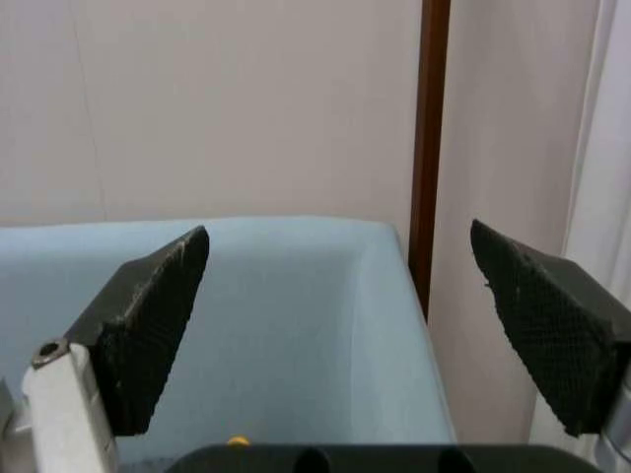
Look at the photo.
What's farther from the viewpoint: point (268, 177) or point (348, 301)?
point (268, 177)

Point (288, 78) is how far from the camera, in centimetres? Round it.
69

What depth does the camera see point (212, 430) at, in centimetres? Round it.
67

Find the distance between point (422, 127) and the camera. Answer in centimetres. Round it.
60

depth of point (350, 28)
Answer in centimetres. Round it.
67

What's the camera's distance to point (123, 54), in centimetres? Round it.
67

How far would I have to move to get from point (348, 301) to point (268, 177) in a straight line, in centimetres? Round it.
28

